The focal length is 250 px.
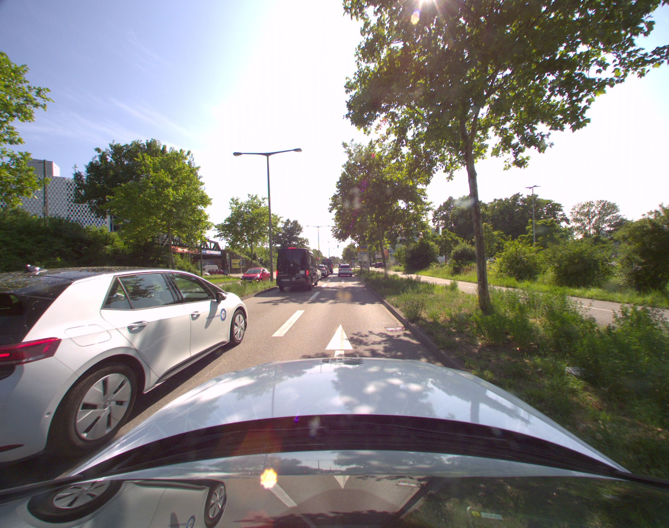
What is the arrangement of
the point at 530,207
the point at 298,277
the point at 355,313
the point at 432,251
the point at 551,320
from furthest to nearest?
the point at 530,207, the point at 432,251, the point at 298,277, the point at 355,313, the point at 551,320

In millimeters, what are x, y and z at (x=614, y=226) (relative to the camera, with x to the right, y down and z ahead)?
(10340, -1331, 9388)

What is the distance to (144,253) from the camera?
30.5 m

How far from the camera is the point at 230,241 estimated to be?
41.5 metres

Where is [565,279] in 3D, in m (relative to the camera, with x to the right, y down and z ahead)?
(11.09, 0.81, 12.28)

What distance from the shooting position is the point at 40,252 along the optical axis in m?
23.0

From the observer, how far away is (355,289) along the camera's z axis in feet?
52.6

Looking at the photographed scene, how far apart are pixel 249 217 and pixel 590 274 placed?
115 feet

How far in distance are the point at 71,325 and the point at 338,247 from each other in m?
54.2

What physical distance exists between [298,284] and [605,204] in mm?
104784

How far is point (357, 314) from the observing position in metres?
7.77

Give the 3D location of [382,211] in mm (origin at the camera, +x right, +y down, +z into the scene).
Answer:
(3174, -3635, 18169)

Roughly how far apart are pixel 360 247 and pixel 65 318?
46142 mm

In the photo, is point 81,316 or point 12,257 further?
point 12,257

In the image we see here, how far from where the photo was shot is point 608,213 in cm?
7527

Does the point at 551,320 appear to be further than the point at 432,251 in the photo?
No

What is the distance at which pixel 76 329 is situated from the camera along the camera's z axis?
2.04 m

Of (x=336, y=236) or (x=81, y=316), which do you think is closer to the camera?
(x=81, y=316)

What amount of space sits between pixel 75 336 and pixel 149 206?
1878 cm

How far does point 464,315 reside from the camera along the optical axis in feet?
20.0

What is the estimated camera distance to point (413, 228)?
19.0m

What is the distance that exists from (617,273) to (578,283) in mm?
1834

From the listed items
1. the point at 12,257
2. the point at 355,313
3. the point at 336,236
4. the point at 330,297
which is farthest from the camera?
the point at 336,236
